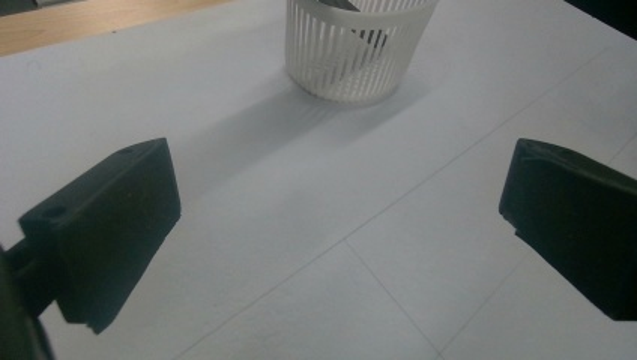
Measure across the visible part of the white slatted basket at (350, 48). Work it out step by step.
Actual size ≈ 11.3 cm
Opposite edges: (286, 51), (413, 51)
Size in pixels = 413 − 286 = 127 px
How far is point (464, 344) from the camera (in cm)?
20.6
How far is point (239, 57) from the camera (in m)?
0.325
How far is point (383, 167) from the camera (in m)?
0.275
